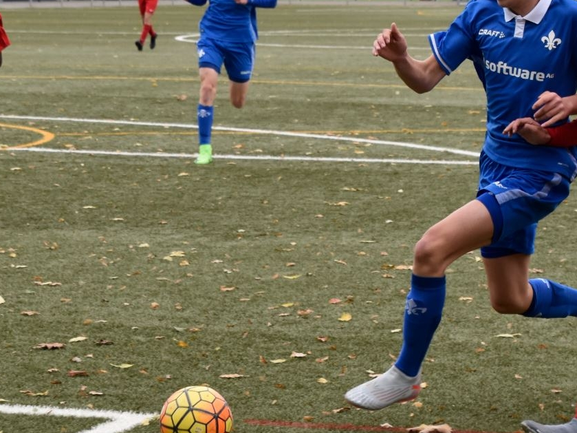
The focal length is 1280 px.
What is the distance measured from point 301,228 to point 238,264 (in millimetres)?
1186

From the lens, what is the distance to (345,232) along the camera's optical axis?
8.91 meters

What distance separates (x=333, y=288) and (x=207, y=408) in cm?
269

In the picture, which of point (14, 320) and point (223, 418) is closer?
point (223, 418)

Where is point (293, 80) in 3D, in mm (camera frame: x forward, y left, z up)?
(20107, -77, 2143)

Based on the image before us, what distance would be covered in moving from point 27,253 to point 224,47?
15.8 feet

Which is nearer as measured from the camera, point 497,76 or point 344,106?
point 497,76

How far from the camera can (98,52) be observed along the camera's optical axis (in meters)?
25.9

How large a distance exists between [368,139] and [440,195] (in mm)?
3333

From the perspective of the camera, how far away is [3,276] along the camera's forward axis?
7.66 meters

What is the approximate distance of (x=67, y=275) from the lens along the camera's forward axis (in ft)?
25.2

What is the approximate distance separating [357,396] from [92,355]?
4.78ft

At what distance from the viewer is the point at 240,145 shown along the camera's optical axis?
13111 mm

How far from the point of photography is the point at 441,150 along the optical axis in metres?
12.6

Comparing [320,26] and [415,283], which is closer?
[415,283]

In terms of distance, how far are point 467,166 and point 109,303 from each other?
537 centimetres

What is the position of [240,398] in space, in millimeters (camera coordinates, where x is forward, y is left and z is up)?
(5384, 200, -764)

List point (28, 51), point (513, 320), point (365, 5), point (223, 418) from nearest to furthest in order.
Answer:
point (223, 418) → point (513, 320) → point (28, 51) → point (365, 5)

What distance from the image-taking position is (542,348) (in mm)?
6097

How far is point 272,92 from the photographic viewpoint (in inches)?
716

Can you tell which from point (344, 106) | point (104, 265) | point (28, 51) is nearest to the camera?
point (104, 265)

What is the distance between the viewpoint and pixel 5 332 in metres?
6.45

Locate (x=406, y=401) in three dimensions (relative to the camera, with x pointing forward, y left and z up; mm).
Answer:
(5302, -490, -771)
